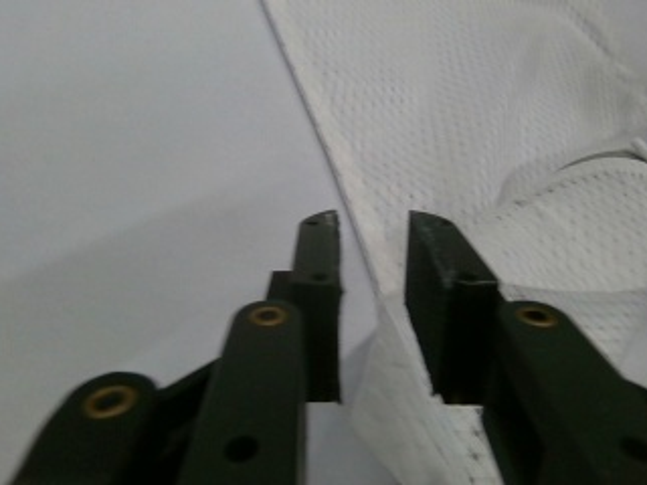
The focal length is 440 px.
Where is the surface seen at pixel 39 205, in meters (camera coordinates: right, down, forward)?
(-0.094, -0.012, 0.146)

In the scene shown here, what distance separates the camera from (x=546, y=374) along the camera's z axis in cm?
6.0

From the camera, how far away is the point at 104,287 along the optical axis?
142 millimetres

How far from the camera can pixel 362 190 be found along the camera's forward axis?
19.3cm

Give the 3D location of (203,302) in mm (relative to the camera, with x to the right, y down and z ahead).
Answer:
(-41, 20, 150)

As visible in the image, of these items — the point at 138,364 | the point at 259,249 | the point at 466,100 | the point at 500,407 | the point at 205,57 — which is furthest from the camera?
the point at 466,100

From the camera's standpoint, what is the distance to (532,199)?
21.6 centimetres

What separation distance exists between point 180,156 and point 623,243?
206 millimetres

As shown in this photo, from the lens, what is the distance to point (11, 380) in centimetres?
12.4

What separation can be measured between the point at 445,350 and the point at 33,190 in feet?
0.466

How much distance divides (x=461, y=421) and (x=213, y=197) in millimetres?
124

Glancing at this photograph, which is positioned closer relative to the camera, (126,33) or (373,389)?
(373,389)

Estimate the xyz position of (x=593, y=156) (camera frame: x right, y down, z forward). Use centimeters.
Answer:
(16.3, -5.2, 26.1)

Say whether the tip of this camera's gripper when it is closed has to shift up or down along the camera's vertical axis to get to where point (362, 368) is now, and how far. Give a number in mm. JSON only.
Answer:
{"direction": "down", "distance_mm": 43}

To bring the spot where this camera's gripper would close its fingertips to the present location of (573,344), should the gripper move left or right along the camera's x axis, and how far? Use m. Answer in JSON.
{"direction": "right", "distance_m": 0.027}

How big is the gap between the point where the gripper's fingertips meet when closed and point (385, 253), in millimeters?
72

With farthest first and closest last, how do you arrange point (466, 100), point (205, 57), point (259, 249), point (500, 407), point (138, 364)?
point (466, 100) → point (205, 57) → point (259, 249) → point (138, 364) → point (500, 407)

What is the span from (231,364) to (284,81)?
0.559ft

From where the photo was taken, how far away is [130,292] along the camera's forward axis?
5.67 inches

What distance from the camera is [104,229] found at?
150 millimetres

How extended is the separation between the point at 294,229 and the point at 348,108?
3.00 inches

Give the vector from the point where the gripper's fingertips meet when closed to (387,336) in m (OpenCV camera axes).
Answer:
(0.013, 0.033, 0.054)

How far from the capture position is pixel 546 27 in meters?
0.320

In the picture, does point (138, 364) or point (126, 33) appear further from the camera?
point (126, 33)

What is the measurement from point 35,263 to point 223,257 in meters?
0.058

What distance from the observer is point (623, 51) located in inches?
13.46
